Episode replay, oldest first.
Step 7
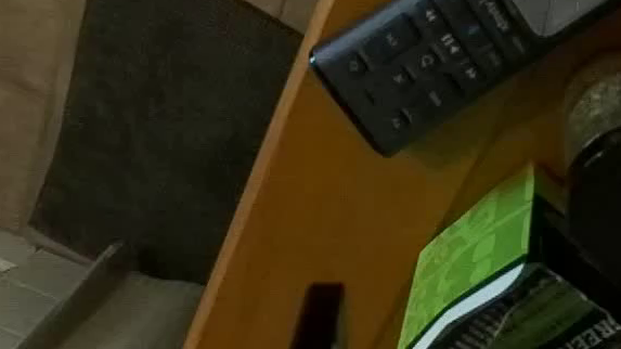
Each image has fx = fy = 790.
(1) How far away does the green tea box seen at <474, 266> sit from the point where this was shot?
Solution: 0.274 m
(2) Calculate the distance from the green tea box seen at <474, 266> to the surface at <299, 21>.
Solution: 1.090 m
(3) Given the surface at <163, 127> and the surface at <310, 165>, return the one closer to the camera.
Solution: the surface at <310, 165>
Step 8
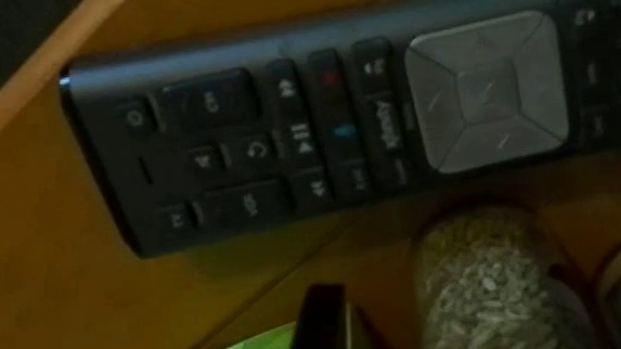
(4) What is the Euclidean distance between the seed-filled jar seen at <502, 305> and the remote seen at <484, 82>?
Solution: 0.050 m
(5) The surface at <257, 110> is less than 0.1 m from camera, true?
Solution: no
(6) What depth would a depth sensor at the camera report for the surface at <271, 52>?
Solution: 0.179 m
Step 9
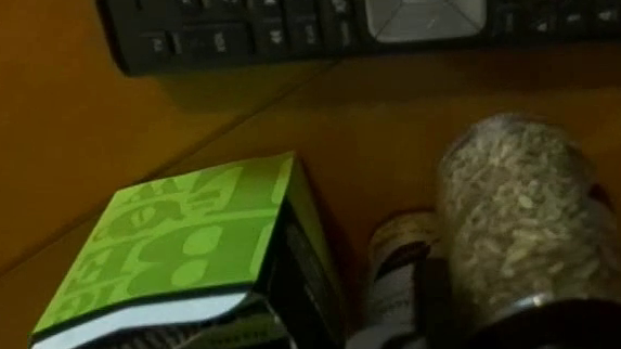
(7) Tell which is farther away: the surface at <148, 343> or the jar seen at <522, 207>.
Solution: the surface at <148, 343>
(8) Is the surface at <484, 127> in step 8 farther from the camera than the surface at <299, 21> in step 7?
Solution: no
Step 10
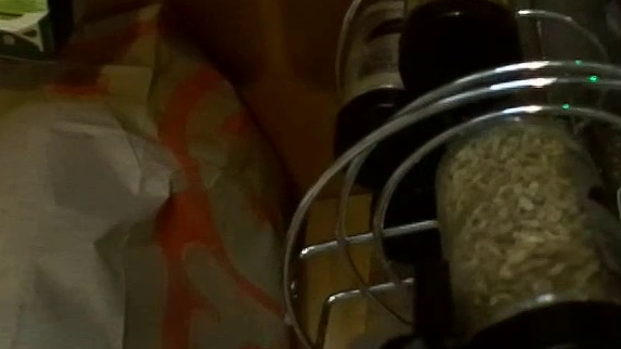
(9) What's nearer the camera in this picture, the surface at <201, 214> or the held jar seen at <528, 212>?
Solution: the held jar seen at <528, 212>
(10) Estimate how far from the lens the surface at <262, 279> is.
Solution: 0.360 m
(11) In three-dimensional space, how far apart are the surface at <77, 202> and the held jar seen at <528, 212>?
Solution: 0.197 m
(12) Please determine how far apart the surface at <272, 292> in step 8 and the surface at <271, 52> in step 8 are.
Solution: 0.084 m
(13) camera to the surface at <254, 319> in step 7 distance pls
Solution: 0.396 m
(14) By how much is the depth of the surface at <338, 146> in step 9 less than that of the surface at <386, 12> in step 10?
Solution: 0.072 m
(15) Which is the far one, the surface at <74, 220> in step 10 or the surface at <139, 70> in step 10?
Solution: the surface at <139, 70> in step 10
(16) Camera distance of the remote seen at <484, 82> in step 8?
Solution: 0.175 m
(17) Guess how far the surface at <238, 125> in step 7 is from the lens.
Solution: 1.430 m
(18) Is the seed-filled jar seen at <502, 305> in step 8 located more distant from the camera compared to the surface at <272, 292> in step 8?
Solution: no
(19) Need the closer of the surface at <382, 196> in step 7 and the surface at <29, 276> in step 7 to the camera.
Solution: the surface at <382, 196> in step 7
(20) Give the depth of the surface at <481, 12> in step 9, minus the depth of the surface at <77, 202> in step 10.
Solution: -0.090 m
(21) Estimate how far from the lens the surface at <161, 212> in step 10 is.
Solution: 0.327 m
